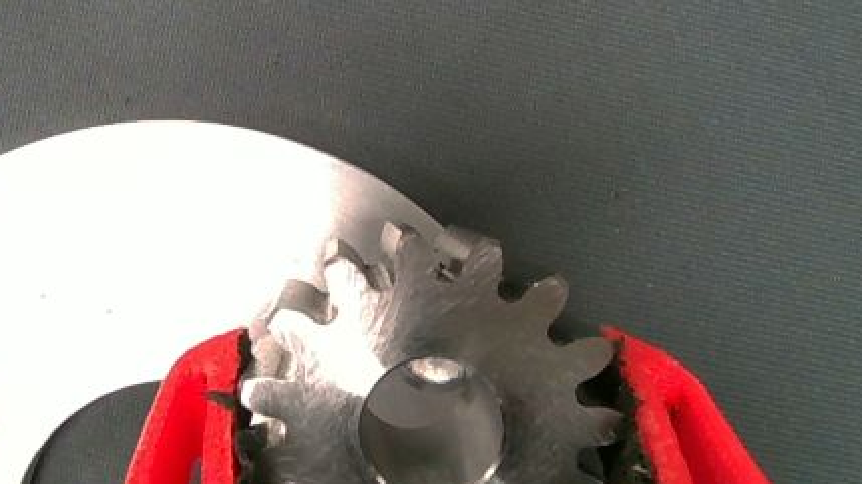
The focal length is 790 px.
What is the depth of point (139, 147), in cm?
13.5
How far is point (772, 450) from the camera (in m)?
0.150
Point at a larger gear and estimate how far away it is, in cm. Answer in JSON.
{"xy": [435, 480], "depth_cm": 8.2}
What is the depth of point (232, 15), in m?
0.144
